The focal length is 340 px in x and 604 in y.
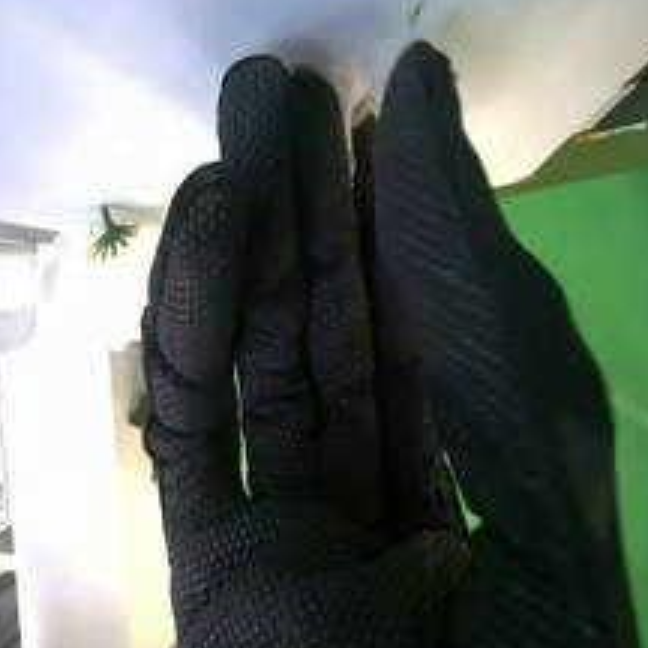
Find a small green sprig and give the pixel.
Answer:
[112,235]

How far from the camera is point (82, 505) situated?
274.5 cm

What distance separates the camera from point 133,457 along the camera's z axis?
292.0cm

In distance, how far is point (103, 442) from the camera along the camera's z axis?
9.141 feet

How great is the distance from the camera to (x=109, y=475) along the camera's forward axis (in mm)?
2794

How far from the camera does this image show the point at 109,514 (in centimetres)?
278.8
